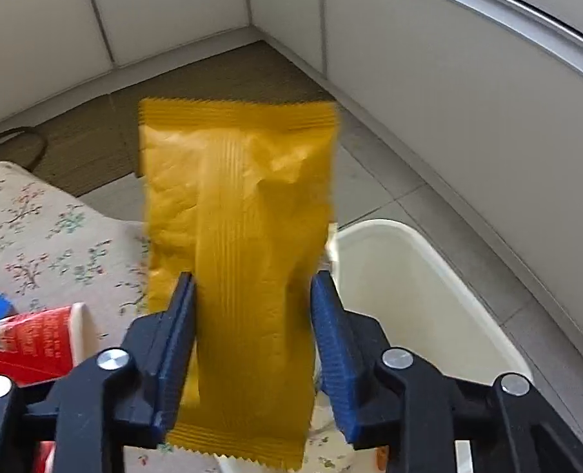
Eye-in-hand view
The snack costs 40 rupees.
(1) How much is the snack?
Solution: The snack costs 40 rupees.
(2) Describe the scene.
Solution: A black gripper holds a shiny yellow packet above a floral cloth. A white container sits to the right, and a red item lies at the left edge. Behind them are a grey floor and pale panels.
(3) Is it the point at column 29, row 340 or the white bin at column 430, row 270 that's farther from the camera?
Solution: The white bin
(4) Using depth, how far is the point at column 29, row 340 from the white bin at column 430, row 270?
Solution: Roughly 31.7 centimeters
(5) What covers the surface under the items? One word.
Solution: Tablecloth
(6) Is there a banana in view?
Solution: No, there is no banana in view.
